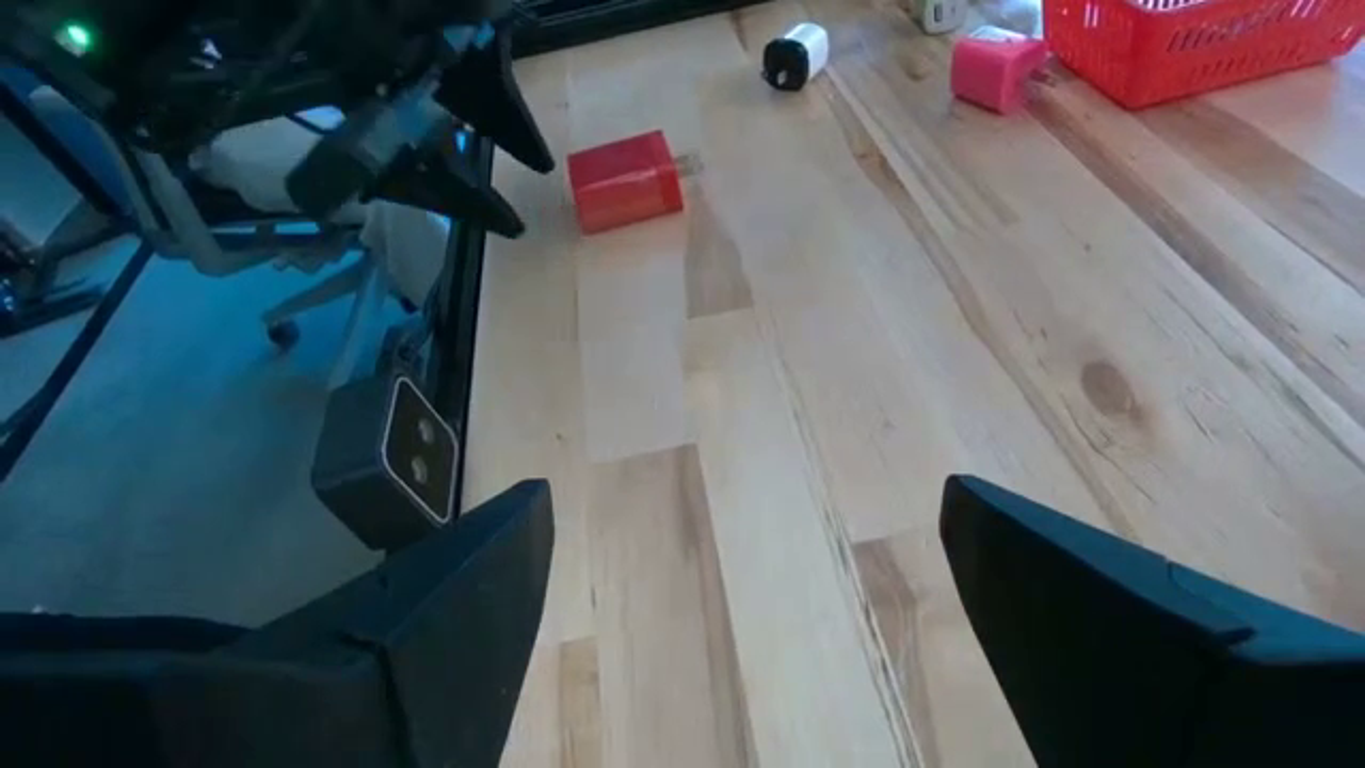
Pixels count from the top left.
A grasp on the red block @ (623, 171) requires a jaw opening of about 5.5 cm.
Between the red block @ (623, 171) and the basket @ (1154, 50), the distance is 27.7 cm.
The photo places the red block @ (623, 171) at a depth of 36.3 cm.
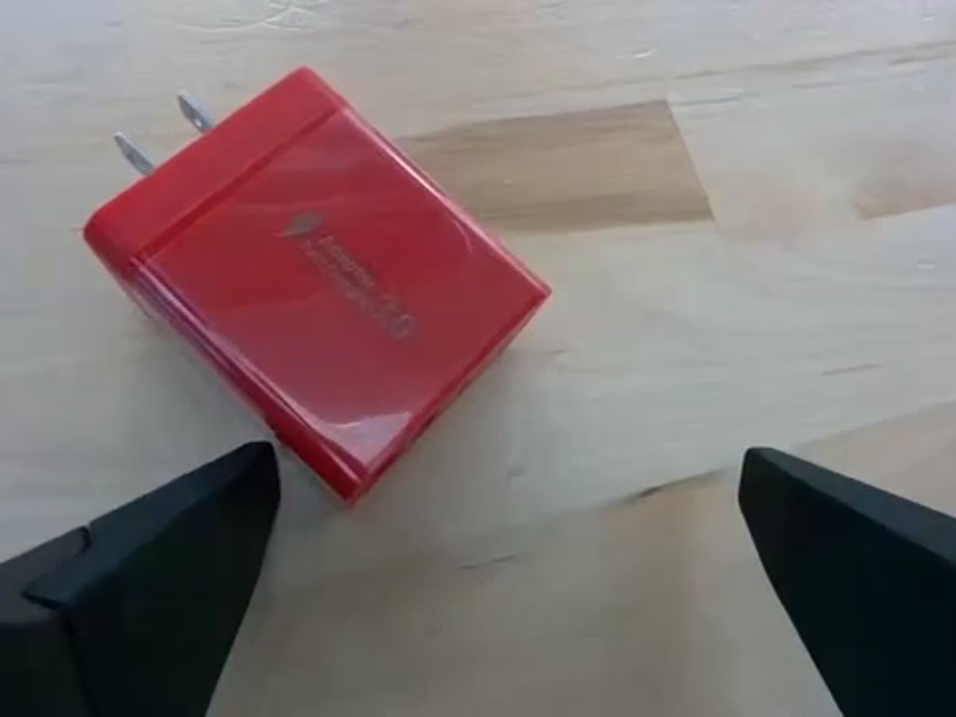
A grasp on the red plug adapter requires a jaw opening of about 5.0 cm.
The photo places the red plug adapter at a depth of 8.7 cm.
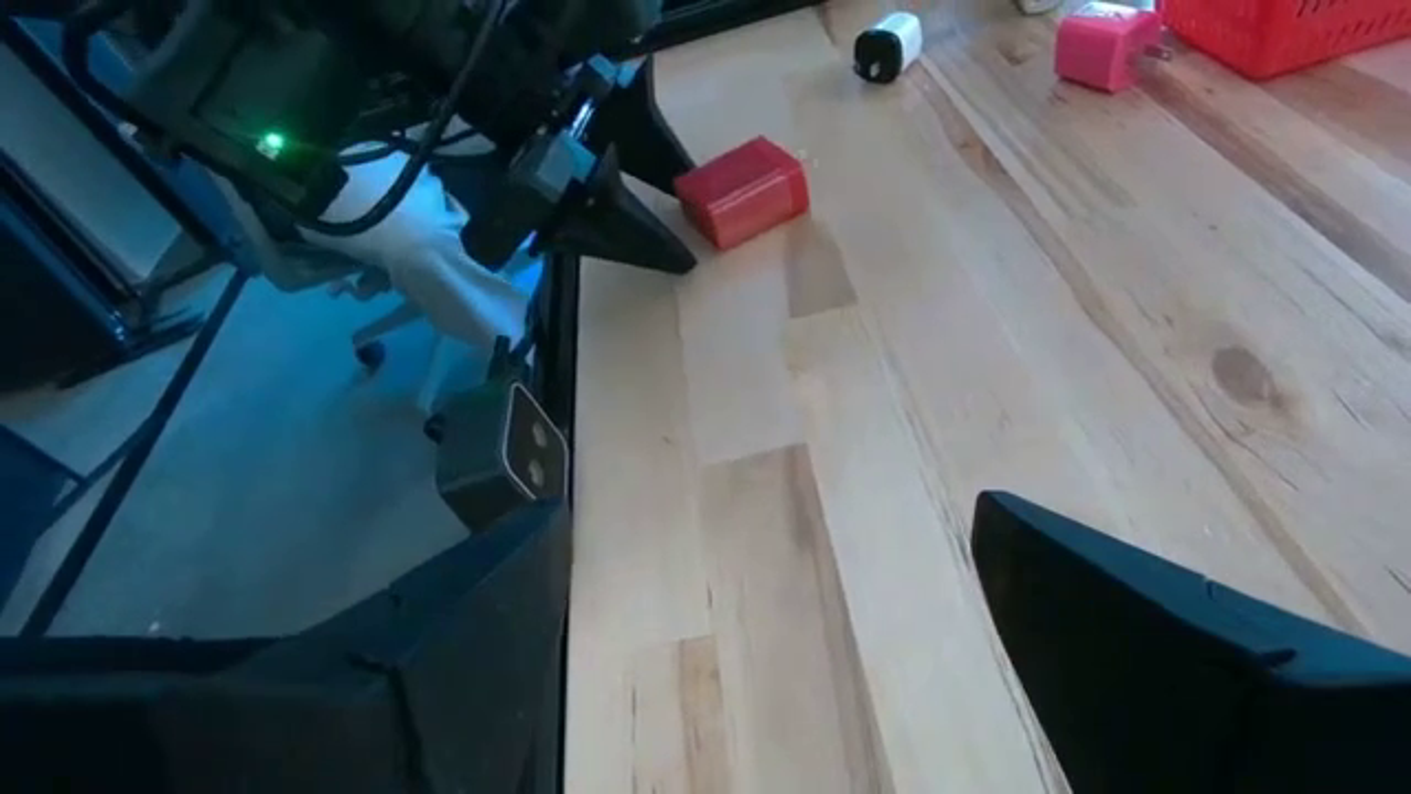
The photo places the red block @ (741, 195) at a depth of 36.0 cm.
